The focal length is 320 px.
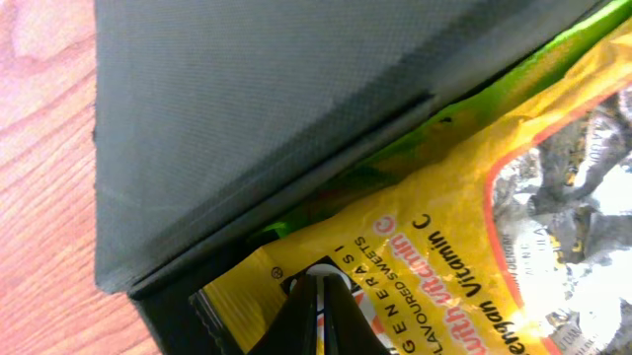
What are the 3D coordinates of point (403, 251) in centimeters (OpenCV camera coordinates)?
(2.3, 2.0, 8.6)

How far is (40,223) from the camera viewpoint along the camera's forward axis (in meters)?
0.20

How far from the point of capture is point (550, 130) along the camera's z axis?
0.08 metres

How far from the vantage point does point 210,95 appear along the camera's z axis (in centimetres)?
6.8

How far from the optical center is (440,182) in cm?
8.4

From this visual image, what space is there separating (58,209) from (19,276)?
64 millimetres

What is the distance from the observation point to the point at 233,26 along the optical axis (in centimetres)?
7.0

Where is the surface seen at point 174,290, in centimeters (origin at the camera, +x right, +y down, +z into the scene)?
(-3.6, 2.8, 8.0)

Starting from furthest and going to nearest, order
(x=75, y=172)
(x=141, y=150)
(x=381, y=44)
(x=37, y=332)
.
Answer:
(x=37, y=332) → (x=75, y=172) → (x=141, y=150) → (x=381, y=44)

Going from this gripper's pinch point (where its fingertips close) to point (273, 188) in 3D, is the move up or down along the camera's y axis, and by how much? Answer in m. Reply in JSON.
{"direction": "up", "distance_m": 0.032}

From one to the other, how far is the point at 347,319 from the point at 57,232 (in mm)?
207

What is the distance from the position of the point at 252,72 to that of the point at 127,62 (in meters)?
0.05

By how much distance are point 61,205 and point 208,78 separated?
0.18 metres

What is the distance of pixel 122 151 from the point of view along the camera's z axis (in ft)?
0.26

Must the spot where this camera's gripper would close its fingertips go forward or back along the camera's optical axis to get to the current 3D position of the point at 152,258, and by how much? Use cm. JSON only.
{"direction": "back", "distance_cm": 3.0}

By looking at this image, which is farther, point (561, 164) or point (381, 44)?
point (561, 164)

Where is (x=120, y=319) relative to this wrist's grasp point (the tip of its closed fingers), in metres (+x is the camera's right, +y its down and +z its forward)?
(-0.114, 0.049, 0.090)

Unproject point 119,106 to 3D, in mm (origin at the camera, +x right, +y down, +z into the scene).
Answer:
(-55, -20, 87)

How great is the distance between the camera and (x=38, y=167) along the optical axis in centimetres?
19.0

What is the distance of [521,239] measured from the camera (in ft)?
0.27

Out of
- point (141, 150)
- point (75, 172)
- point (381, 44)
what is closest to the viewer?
point (381, 44)

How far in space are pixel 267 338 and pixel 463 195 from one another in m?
0.06

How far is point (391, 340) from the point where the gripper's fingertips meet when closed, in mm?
25

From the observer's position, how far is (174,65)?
0.08 meters

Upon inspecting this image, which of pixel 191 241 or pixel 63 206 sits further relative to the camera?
pixel 63 206

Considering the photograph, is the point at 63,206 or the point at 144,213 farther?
the point at 63,206
